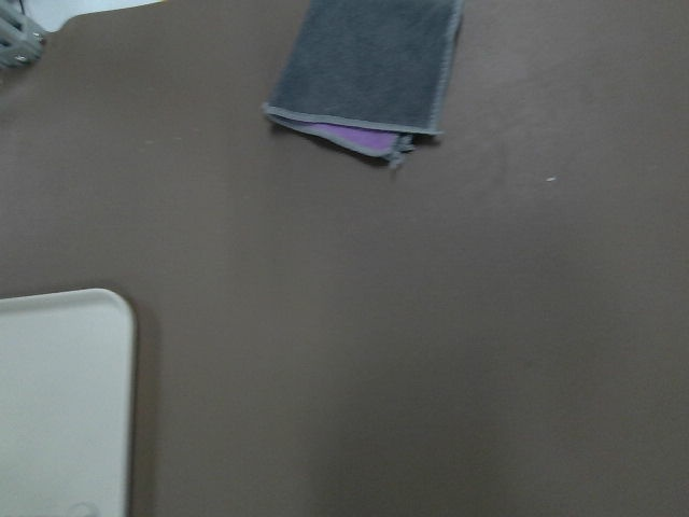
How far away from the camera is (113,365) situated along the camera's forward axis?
36.2 centimetres

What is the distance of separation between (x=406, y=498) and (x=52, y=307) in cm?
29.3

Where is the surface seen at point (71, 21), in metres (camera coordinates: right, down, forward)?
(-0.240, -0.206, 0.433)

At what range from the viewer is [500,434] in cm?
30.5

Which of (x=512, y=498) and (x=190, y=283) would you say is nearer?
(x=512, y=498)

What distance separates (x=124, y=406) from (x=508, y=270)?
282 millimetres

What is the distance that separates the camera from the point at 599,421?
0.974 feet

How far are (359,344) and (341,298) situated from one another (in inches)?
1.29

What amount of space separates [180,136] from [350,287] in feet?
0.599

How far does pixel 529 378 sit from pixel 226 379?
199mm

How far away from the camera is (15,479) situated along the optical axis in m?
0.357

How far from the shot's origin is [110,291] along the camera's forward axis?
0.369 metres

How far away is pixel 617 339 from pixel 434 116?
18.7 cm

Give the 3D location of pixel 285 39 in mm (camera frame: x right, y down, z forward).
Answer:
(-47, -170, 389)

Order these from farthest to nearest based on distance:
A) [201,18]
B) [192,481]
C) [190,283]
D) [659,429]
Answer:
[201,18] → [190,283] → [192,481] → [659,429]

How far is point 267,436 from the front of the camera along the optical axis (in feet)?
1.087

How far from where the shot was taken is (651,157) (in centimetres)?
32.3

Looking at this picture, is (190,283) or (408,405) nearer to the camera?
(408,405)

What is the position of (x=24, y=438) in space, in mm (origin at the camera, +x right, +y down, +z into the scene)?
(-235, 133, 362)

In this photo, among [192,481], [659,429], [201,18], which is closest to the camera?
[659,429]

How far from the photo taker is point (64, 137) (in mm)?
412

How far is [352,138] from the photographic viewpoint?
357 millimetres

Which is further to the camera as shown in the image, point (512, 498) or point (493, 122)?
point (493, 122)
